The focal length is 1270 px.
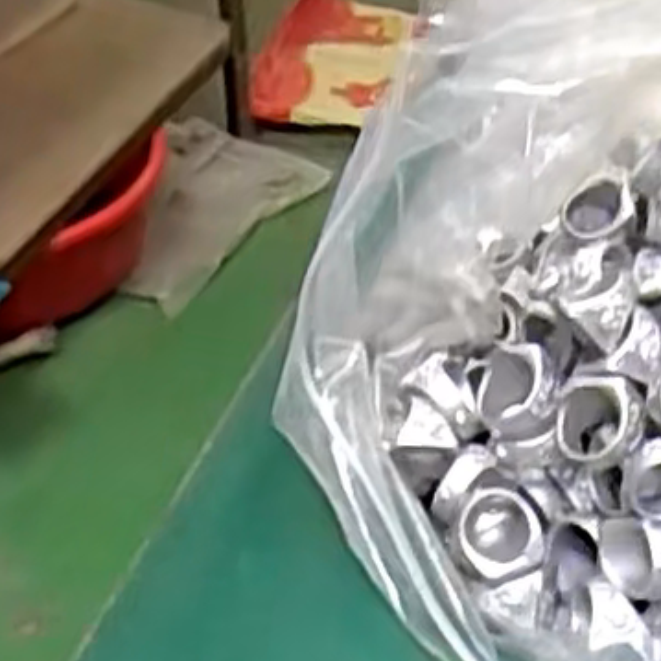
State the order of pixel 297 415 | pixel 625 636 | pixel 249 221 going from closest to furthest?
pixel 625 636 < pixel 297 415 < pixel 249 221

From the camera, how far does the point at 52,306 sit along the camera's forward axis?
1495 mm

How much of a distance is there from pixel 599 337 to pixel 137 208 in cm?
114.8

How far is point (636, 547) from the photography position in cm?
36.5

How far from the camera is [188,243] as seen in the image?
1.65 metres

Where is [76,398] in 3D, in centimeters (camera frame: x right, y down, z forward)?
(-28.5, 7.8, 148.5)

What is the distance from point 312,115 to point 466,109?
1.48 meters

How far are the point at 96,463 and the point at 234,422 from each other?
102.5cm

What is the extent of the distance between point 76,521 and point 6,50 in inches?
24.05

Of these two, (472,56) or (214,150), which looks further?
(214,150)

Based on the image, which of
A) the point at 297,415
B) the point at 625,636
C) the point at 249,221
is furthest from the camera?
the point at 249,221

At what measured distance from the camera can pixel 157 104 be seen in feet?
5.45

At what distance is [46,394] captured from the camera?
1488 millimetres

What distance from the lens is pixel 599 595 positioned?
1.179ft

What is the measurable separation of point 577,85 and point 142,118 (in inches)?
51.63

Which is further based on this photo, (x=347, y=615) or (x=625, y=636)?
(x=347, y=615)

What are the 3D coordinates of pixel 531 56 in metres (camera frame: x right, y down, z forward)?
(0.059, -0.081, 0.373)

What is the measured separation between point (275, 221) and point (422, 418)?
1.35 meters

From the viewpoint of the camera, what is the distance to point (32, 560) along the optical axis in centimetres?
131.2

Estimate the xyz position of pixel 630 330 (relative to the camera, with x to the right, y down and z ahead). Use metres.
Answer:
(0.088, 0.000, 0.364)

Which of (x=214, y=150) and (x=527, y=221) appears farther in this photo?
(x=214, y=150)

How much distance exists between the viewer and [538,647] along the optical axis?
359 millimetres

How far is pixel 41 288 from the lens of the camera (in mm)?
1463
